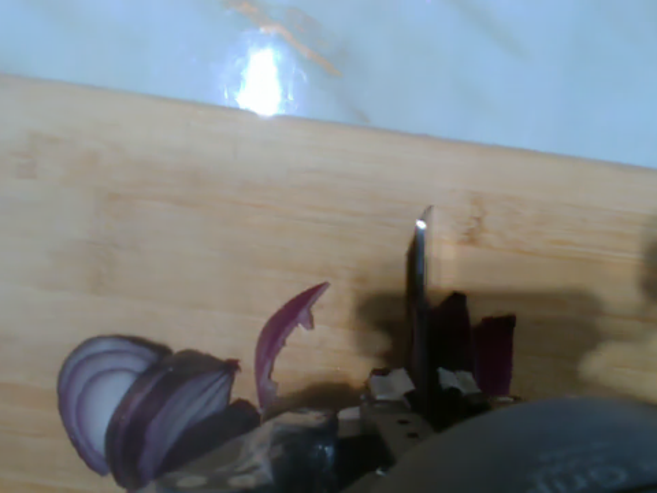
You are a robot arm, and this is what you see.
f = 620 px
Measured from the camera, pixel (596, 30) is 25.6 cm away.
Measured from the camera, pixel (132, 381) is 22.4 cm away.
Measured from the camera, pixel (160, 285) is 24.1 cm away.
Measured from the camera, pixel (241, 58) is 25.3 cm away.
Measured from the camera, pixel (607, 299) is 24.7 cm away.
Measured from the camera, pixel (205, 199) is 23.9 cm away.
